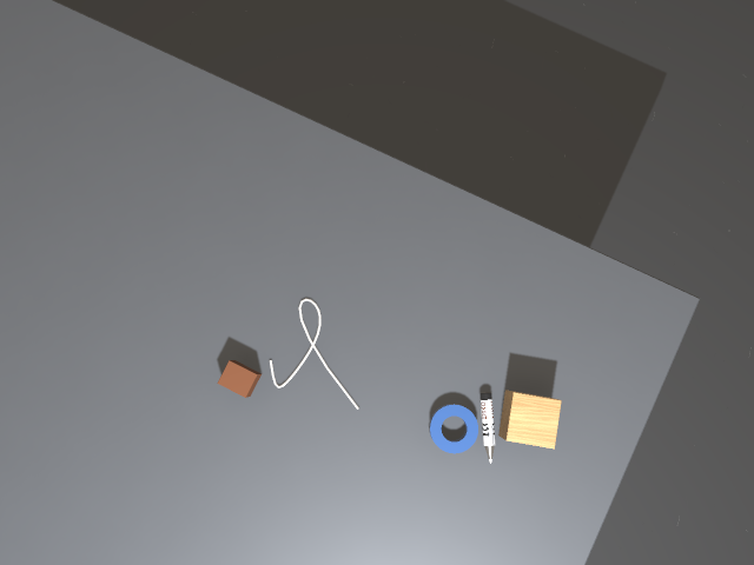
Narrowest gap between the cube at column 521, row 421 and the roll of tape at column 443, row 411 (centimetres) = 2.8
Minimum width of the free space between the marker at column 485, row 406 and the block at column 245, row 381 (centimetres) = 27.8
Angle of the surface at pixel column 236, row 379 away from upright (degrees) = 90
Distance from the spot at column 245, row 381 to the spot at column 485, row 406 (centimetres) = 30.0
